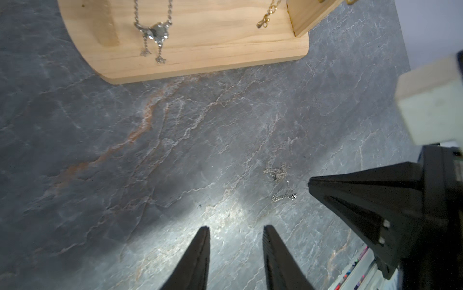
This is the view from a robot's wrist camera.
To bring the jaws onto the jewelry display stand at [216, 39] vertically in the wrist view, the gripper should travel 101mm up.
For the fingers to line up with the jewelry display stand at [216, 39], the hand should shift 17mm left.
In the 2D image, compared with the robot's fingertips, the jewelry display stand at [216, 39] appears higher.
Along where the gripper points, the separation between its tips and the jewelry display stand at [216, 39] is 128mm.
